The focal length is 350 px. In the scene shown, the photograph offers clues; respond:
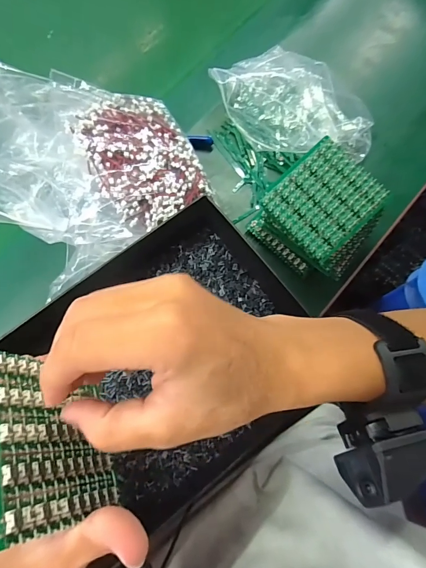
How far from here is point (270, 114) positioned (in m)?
0.398

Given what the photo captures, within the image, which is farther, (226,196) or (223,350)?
(226,196)

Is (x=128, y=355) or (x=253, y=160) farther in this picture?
(x=253, y=160)

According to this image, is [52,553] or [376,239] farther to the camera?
[376,239]

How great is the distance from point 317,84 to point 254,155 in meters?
0.117

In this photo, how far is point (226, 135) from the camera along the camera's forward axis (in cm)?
40.8

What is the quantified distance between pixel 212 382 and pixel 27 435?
0.098m

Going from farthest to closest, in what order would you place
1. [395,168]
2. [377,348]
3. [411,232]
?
[411,232], [395,168], [377,348]

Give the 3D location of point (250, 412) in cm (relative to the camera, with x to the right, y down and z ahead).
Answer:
(1.8, 6.1, 16.5)

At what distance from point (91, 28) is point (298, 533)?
79.9 cm

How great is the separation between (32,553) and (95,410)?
8.5 centimetres

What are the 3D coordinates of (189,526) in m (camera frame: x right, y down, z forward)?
(-0.029, 0.302, 0.433)

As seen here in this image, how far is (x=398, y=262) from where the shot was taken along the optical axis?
0.712 m

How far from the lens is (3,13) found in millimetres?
541

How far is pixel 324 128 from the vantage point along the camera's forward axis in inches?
14.87

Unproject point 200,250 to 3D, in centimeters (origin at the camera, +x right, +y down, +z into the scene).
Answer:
(-1.2, -3.2, 33.5)

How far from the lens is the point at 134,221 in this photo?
310 millimetres

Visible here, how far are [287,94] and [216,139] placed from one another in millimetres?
96

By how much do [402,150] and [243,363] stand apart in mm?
401

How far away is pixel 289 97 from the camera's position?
40.4 centimetres

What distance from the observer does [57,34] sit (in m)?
0.584

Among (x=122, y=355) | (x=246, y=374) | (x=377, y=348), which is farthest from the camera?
(x=377, y=348)

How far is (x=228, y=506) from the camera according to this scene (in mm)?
434
